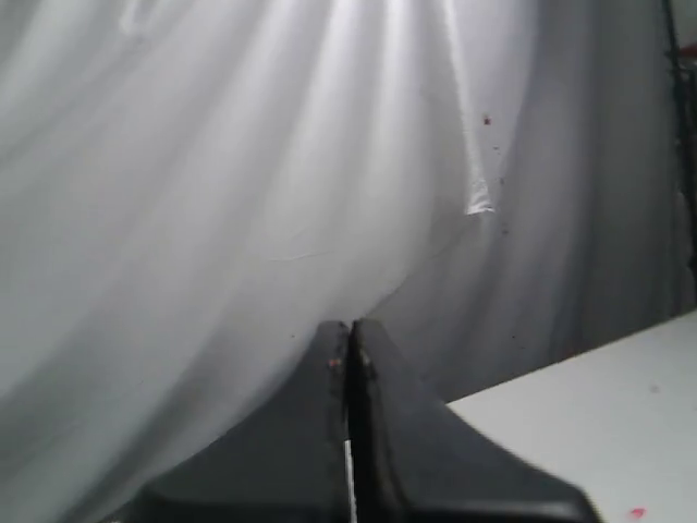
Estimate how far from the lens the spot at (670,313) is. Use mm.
1434 mm, roughly.
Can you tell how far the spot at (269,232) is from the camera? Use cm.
It's 96.2 cm away.
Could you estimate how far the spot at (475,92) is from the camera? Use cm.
106.5 cm from the camera.
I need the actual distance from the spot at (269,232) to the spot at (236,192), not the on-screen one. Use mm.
Straight line: 94 mm.
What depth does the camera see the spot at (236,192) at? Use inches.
Close to 36.3 in.
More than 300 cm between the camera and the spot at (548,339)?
No.
